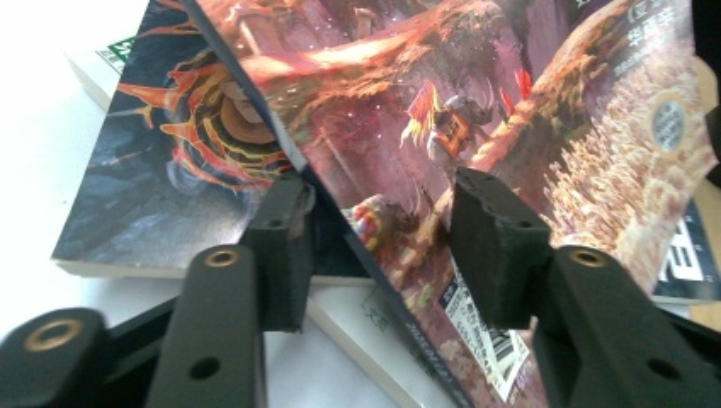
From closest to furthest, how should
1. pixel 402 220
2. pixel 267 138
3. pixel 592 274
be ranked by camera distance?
pixel 592 274, pixel 402 220, pixel 267 138

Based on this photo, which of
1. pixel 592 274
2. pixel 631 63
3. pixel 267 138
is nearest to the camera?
pixel 592 274

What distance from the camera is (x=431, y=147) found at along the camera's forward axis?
11.6cm

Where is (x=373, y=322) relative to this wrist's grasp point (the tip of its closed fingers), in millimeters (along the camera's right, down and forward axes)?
(-6, 34, 2)

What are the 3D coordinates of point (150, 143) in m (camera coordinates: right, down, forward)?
(-0.066, -0.019, 0.115)

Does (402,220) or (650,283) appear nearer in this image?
(402,220)

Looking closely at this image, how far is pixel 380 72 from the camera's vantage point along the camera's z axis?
0.112 m

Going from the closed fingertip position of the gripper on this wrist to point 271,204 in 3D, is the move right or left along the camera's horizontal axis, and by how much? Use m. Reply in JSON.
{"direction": "left", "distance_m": 0.029}

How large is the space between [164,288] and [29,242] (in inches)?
1.73

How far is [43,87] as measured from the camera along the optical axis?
142 mm

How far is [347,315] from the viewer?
0.113 meters

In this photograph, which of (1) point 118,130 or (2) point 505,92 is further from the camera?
(2) point 505,92

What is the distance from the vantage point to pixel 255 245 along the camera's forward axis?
72mm

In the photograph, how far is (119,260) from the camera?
96mm

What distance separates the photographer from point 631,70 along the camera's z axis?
17.7 centimetres

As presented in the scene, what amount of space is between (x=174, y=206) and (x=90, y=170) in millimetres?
26

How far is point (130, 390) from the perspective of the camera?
0.197 ft

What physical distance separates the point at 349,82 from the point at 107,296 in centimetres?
10.0

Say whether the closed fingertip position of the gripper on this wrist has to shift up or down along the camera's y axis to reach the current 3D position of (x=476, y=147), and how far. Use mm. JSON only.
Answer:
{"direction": "up", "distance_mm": 21}

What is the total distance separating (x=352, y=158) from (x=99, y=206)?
0.234 feet

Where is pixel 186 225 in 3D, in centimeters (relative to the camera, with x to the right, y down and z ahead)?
(-5.0, 0.6, 10.6)

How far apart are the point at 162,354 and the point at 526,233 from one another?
0.204ft

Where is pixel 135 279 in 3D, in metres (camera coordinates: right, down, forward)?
(-0.073, 0.025, 0.119)

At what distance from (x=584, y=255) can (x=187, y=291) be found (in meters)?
0.070

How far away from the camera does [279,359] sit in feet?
0.388

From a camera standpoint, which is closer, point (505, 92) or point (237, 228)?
point (237, 228)

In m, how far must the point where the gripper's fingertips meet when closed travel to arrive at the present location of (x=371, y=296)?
0.029
